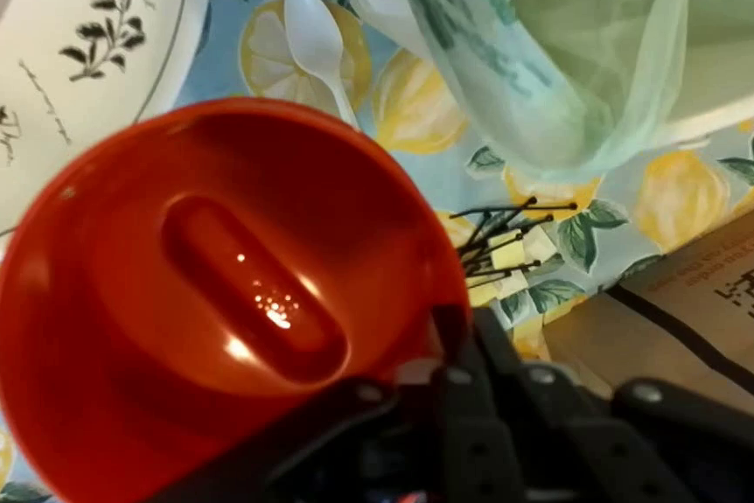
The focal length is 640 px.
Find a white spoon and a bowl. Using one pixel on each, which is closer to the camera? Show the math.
White spoon: at (313, 34), depth ≈ 36.1 cm
Bowl: at (209, 309), depth ≈ 20.7 cm
Depths: 20.7 < 36.1
Closer to the camera: bowl
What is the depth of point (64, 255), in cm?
16.9
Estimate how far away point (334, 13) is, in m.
0.36
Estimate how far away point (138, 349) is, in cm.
19.5
